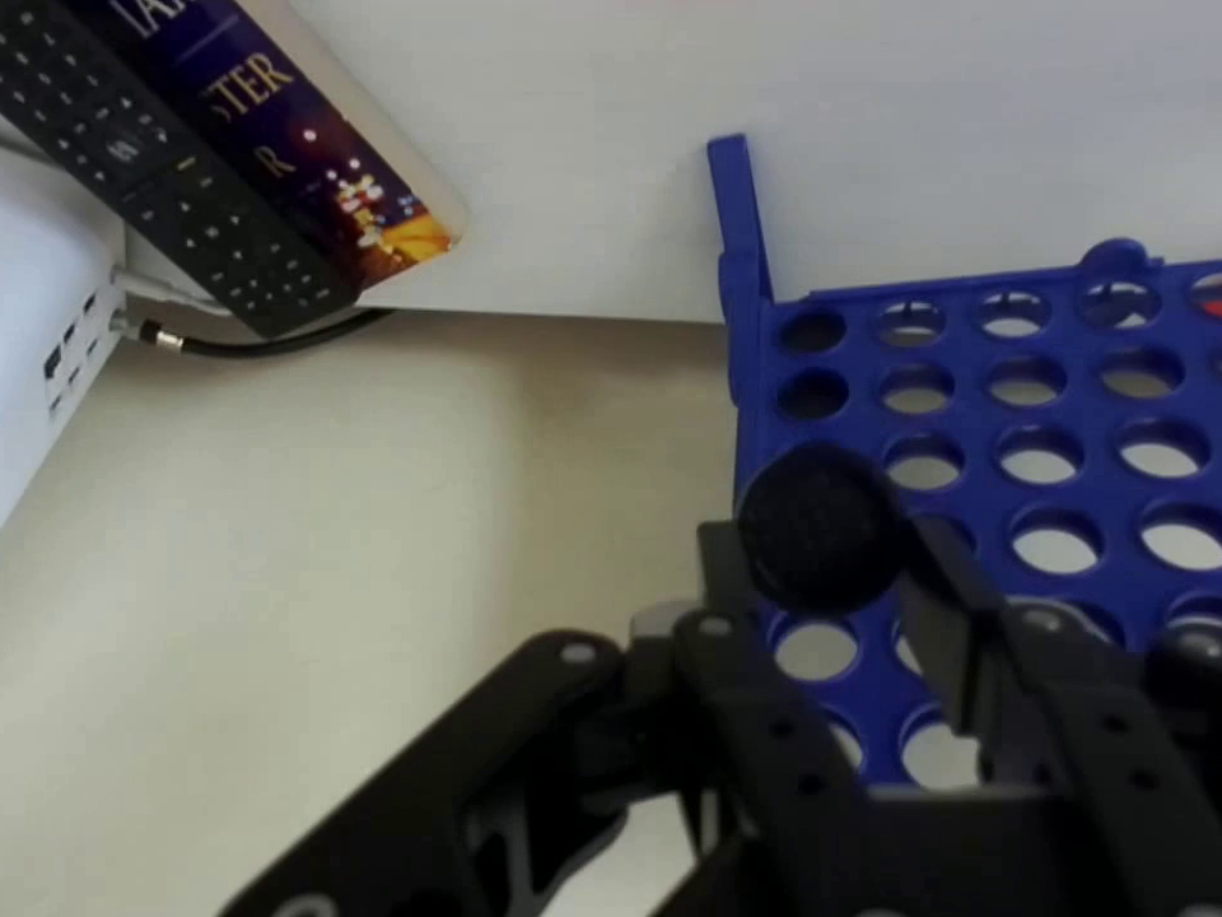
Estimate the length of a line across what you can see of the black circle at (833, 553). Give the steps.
Physical span ≈ 3.1 cm
Edges: (776, 461), (865, 605)
Span in the image = √((865 - 776)² + (605 - 461)²) = 169 px
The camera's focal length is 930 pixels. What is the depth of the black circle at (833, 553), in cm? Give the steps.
Depth = focal length × physical span / span in the image = 930 × 3.1 / 169 = 17.1 cm
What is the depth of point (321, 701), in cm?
35.6
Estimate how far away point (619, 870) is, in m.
0.320
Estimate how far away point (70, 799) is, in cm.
33.8
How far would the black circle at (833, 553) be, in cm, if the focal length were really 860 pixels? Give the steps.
Depth = focal length × physical span / span in the image = 860 × 3.1 / 169 = 15.8 cm
